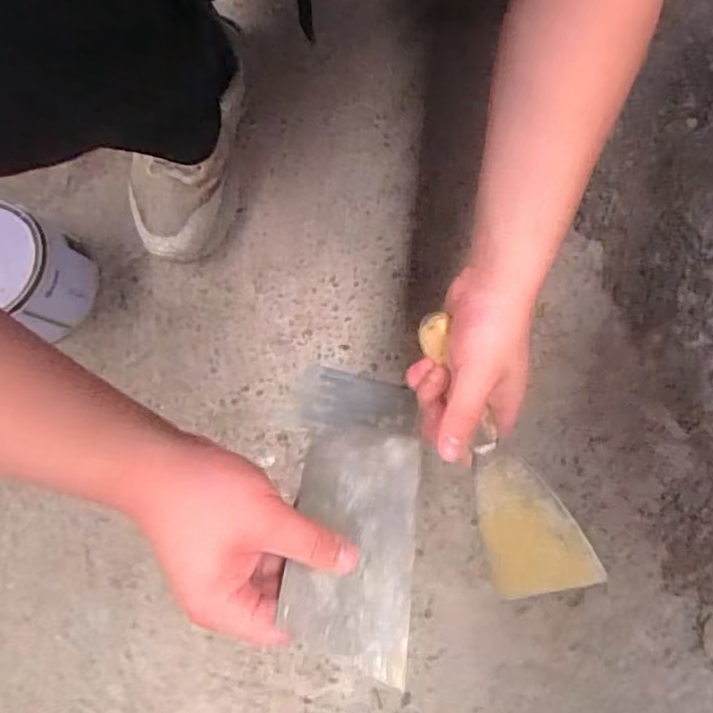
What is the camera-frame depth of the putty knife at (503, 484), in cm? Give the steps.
Opposite edges: (421, 319), (584, 589)
Physical span across the line of sight ≈ 21.9 cm
Apparent span = √((584 − 421)² + (589 − 319)²) = 315 px
Focal length ≈ 590 px
Distance = focal length × physical span ÷ apparent span = 590 × 21.9 ÷ 315 = 41.0 cm
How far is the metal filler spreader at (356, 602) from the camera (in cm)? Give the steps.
Opposite edges: (363, 428), (347, 667)
Physical span across the line of sight ≈ 14.6 cm
Apparent span = √((363 − 347)² + (667 − 428)²) = 240 px
Distance = focal length × physical span ÷ apparent span = 590 × 14.6 ÷ 240 = 35.9 cm
